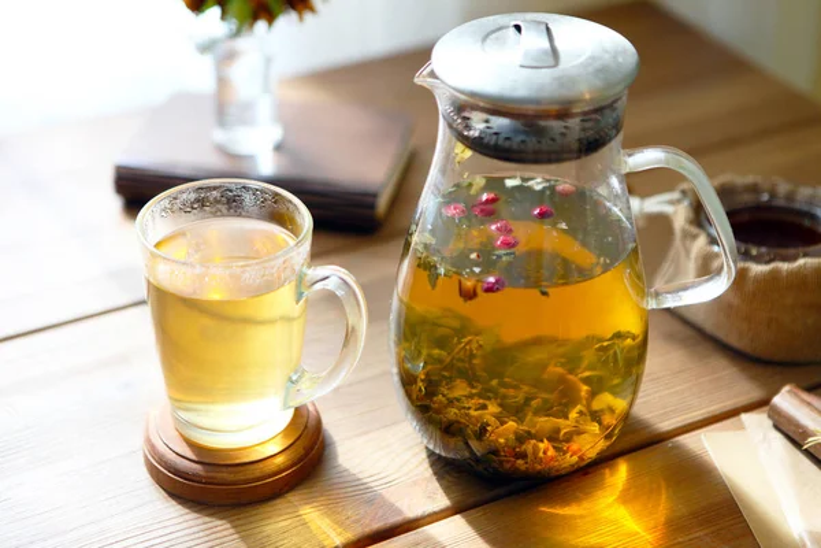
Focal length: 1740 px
In the real world, how long is the glass teapot (cm)?
20.7 centimetres
Could you tell me whether the glass teapot would fit into a gap 9 centimetres wide?
no
Guess how far the wooden round coaster is from the lens. Report lengths in cm.
82.4 centimetres
Of the glass vase and the glass mug, which has the smaller depth?
the glass mug
Need the metal teapot lid's length. Report lengths in cm.
8.8 centimetres
